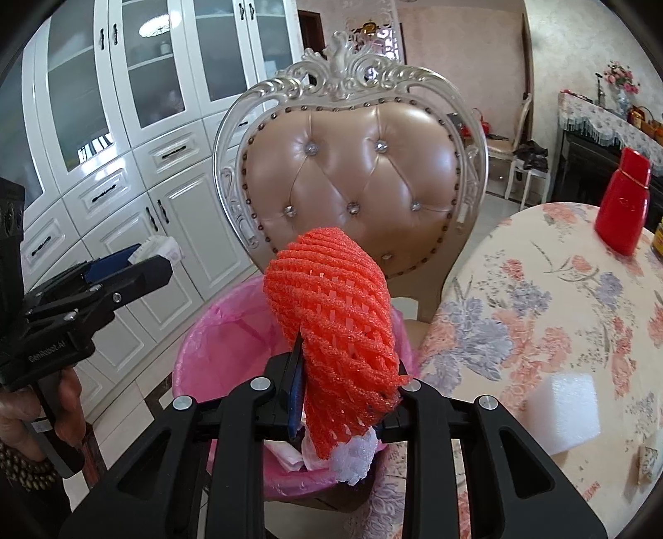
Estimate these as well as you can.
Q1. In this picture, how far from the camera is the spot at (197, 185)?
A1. Looks like 108.3cm.

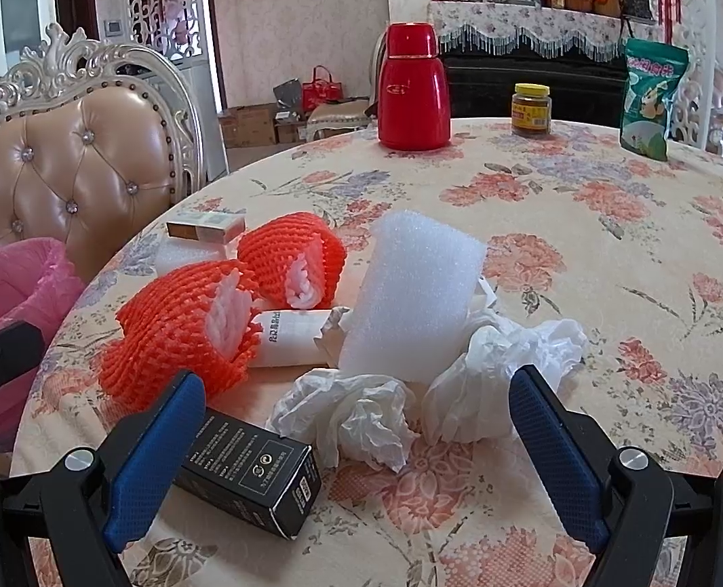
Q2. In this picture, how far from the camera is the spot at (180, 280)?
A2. Looks like 23.9cm.

